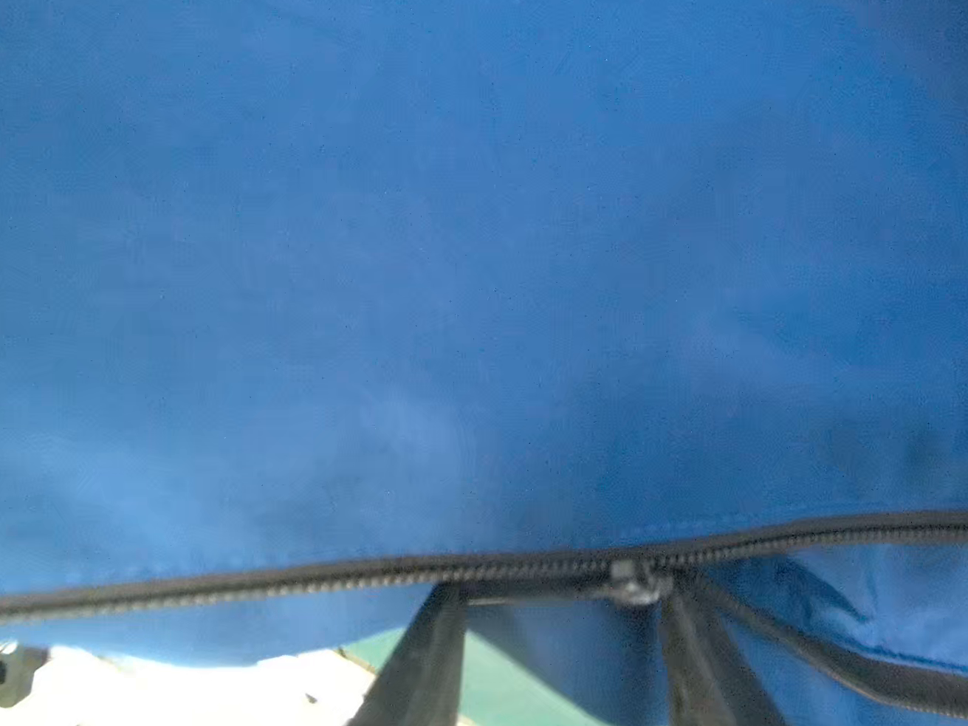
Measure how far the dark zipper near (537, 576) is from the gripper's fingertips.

0.5 cm.

